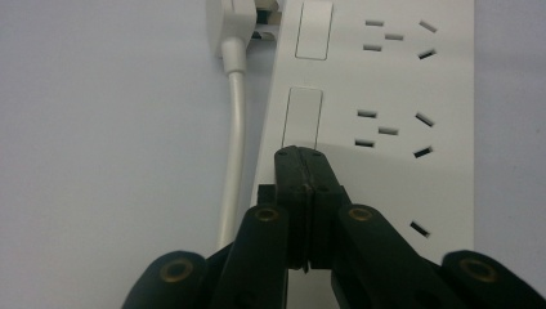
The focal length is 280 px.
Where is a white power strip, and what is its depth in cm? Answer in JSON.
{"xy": [372, 93], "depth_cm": 11.7}
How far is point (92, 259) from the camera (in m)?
0.136
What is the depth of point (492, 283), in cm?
5.3
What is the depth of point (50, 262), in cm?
13.8
